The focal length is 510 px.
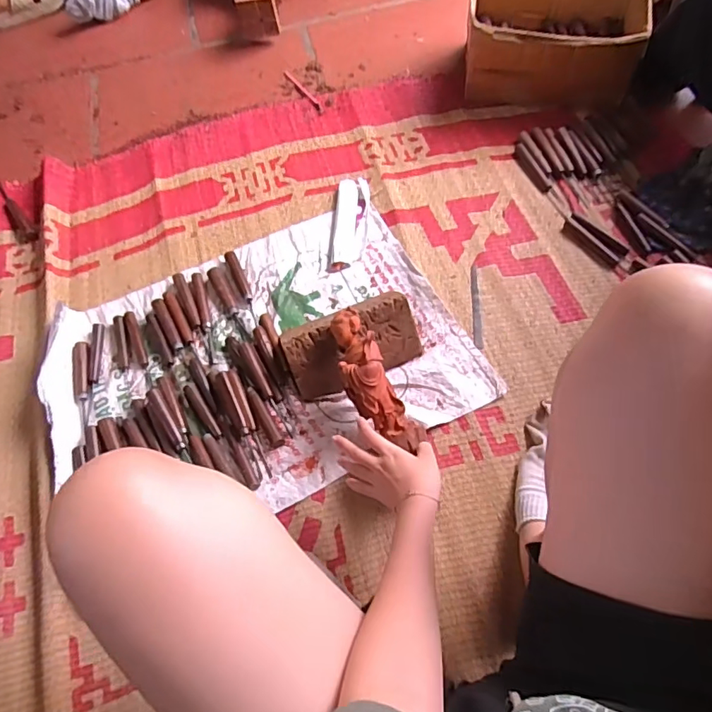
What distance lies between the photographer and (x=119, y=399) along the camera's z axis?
829 millimetres

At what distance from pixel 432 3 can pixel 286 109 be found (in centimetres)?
46.6

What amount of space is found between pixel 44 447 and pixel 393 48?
3.561 feet

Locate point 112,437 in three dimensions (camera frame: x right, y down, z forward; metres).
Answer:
(-0.374, 0.127, 0.789)

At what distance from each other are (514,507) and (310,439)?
30.9cm

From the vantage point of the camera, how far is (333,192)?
3.271 ft

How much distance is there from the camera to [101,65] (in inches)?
50.64

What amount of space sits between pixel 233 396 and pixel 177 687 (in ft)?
1.582

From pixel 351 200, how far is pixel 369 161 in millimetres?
116

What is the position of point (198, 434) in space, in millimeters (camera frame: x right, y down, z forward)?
(-241, 121, 783)

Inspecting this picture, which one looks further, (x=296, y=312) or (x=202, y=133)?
(x=202, y=133)

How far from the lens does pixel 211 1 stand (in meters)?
1.355

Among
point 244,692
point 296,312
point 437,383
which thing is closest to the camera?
point 244,692

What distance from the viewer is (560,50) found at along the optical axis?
0.933 metres

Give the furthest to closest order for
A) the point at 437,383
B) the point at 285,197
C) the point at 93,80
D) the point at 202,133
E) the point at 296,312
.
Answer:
the point at 93,80, the point at 202,133, the point at 285,197, the point at 296,312, the point at 437,383

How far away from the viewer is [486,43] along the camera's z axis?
3.161 ft

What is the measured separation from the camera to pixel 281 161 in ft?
3.468

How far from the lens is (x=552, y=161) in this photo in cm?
96.9

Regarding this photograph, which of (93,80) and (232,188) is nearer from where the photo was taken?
(232,188)

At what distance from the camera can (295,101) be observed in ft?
3.729

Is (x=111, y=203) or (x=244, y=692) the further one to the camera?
(x=111, y=203)

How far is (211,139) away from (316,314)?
515 millimetres

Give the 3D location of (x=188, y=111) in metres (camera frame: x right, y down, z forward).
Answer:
(-0.371, -0.543, 1.159)
